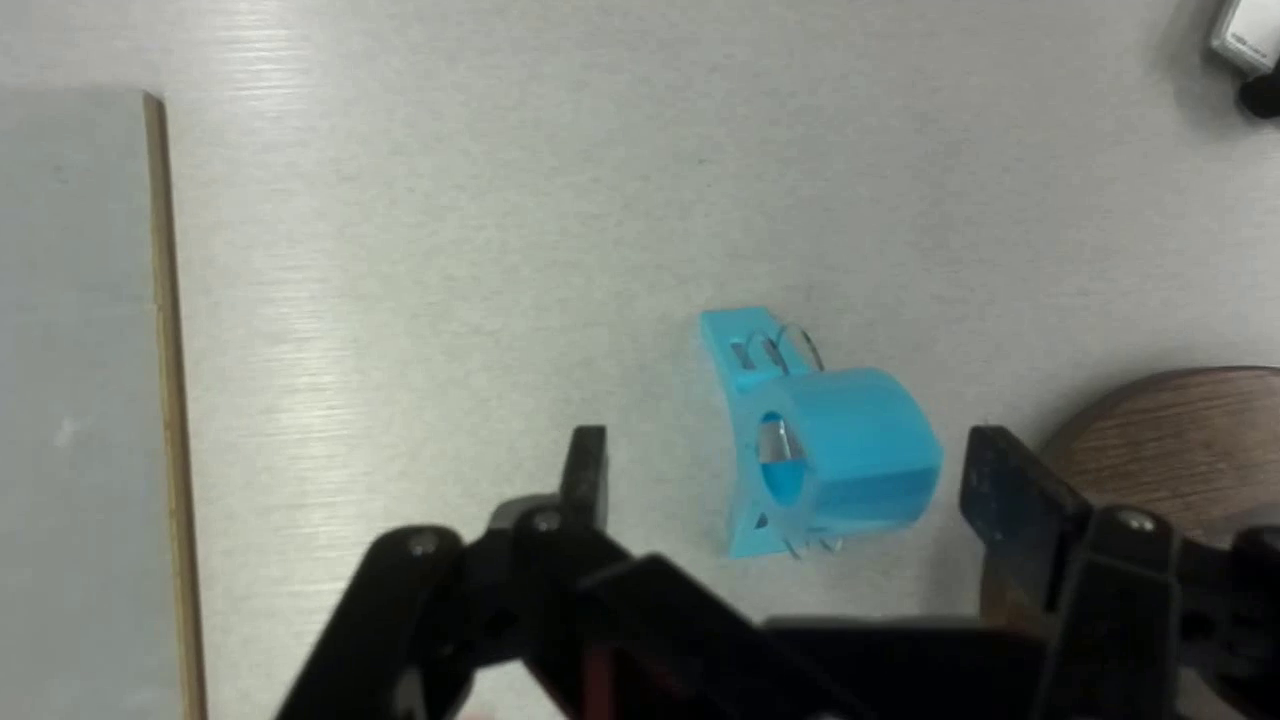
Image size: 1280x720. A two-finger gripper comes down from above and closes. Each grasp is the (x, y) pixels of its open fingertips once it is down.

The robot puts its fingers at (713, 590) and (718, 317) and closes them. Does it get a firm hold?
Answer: No

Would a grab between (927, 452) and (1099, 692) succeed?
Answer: No

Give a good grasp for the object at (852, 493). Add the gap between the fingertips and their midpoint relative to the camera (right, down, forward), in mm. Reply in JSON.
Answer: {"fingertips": [[678, 445], [966, 430]], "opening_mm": 62, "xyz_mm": [38, 16, 155]}

